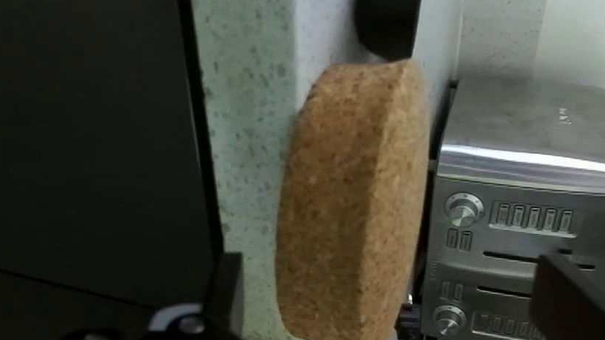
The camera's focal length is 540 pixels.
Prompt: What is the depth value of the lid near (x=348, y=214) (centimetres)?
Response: 15.7 centimetres

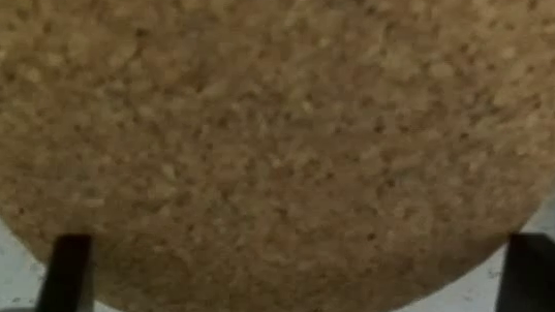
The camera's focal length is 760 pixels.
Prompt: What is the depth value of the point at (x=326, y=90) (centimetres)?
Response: 13.2 centimetres

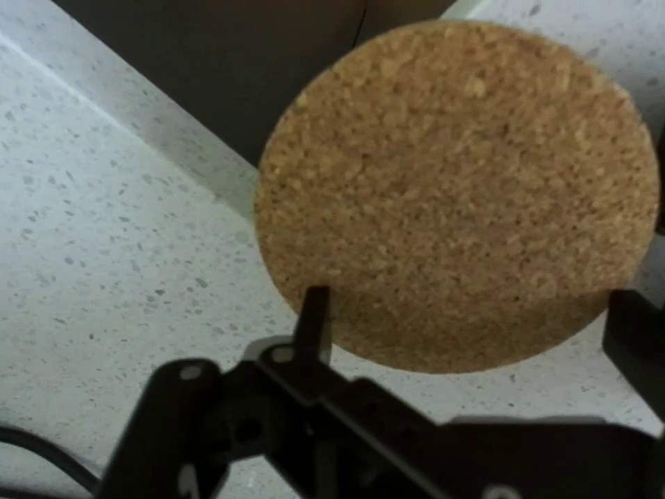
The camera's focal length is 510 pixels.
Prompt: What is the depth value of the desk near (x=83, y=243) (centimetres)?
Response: 19.9 centimetres

